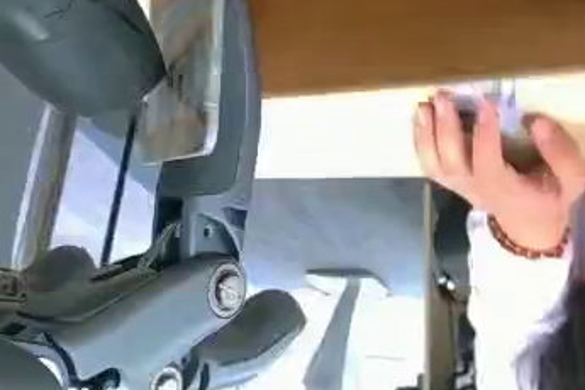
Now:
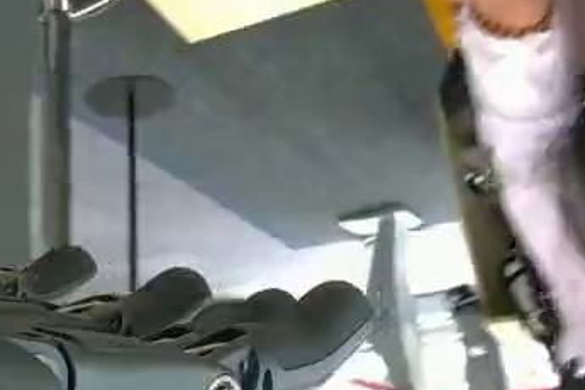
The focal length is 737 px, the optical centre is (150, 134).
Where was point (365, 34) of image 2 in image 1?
hidden
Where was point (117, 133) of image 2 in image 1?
[113, 149]
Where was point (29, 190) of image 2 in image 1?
[18, 219]
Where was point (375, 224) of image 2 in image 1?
[340, 285]
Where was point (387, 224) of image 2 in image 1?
[352, 289]
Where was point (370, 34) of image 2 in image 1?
hidden
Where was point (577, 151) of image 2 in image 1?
[551, 357]
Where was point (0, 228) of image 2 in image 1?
out of view
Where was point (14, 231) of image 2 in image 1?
out of view
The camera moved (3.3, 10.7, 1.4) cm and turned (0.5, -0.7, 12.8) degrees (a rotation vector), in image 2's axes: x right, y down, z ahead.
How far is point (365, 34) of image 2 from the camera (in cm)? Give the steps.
In image 1: hidden, so can't triangulate
Estimated depth ≈ 211.5 cm
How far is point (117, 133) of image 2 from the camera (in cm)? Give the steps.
In image 1: (113, 149)
Lens distortion: small
With the camera's turn undone = (113, 149) rotated by (-0.5, 0.7, -12.8) degrees = (127, 162)
Parallax in y = 162 - 133 = 29 px
Pixels from centre = 162 - 134 = 28 px
Depth = (focal length · move down - pixels from centre · move ahead) / parallax = (737 · 10.7 - 28 · 1.4) / 29 = (7885.9 - 39.2) / 29 = 7846.7 / 29 = 270.6 cm
